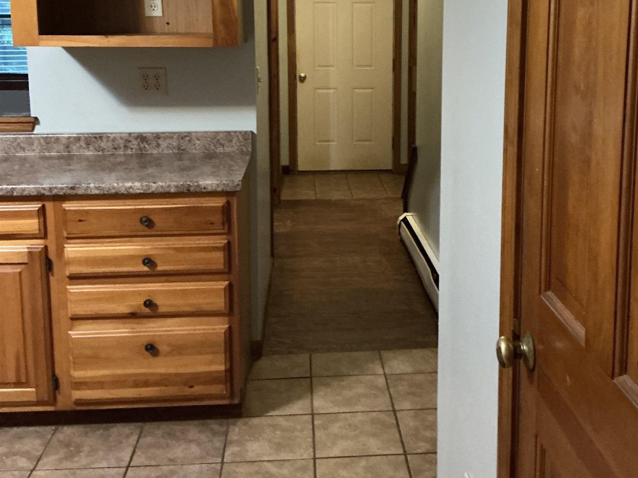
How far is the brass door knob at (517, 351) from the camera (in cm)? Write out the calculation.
Opposite edges: (527, 331), (527, 370)
True size ≈ 6.2 cm
Apparent size = 370 - 331 = 39 px
Focal length ≈ 790 px
Distance = focal length · true size / apparent size = 790 · 6.2 / 39 = 125.6 cm
